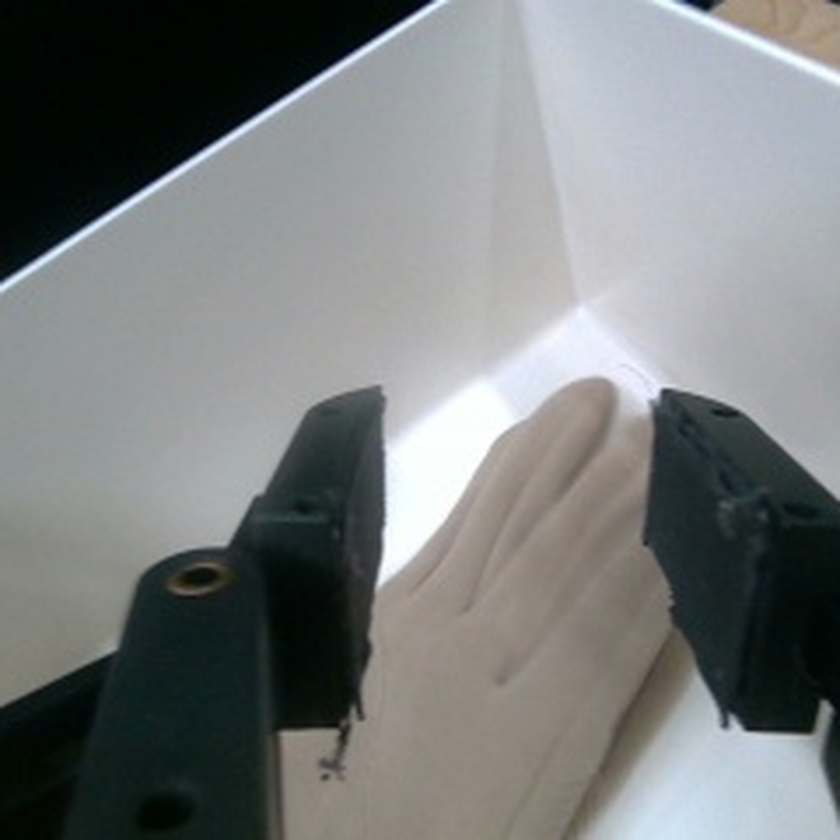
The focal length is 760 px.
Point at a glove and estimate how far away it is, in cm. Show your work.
Location: (526, 579)
Edge pixels: (395, 574), (622, 720)
Span in pixels = √((622 − 395)² + (720 − 574)²) = 270 px
Actual span ≈ 8.0 cm
Depth = focal length × actual span / span in pixels = 760 × 8.0 / 270 = 22.5 cm
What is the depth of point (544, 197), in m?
0.256
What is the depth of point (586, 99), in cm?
20.8
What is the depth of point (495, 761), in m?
0.202
